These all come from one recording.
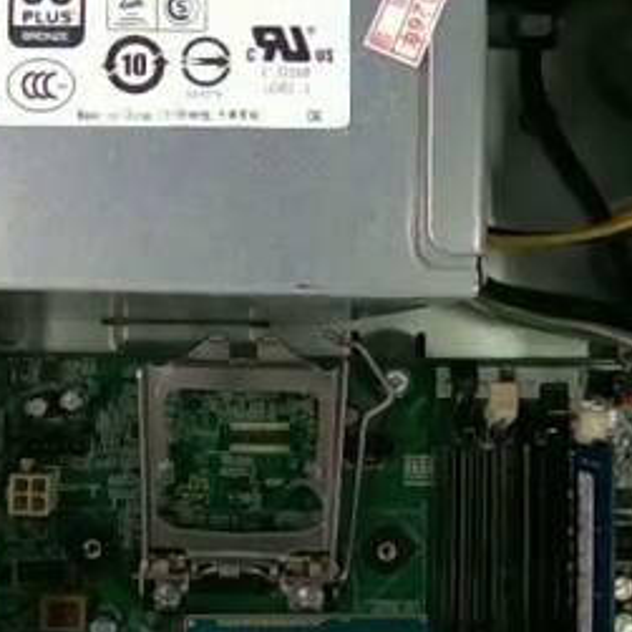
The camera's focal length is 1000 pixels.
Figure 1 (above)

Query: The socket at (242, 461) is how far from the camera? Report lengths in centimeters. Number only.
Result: 25.6
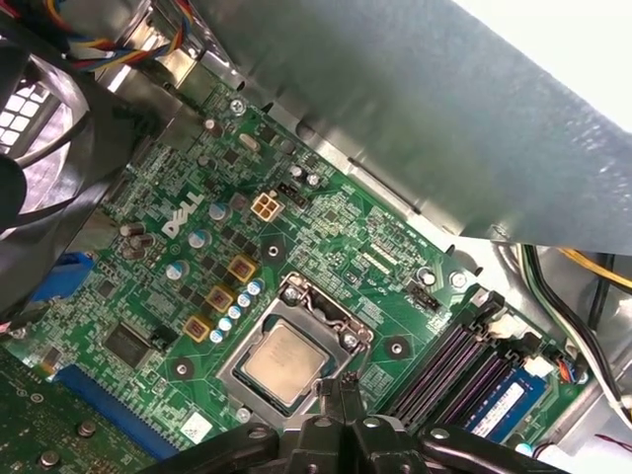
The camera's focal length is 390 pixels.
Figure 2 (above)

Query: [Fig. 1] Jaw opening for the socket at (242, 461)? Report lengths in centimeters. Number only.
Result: 5.0
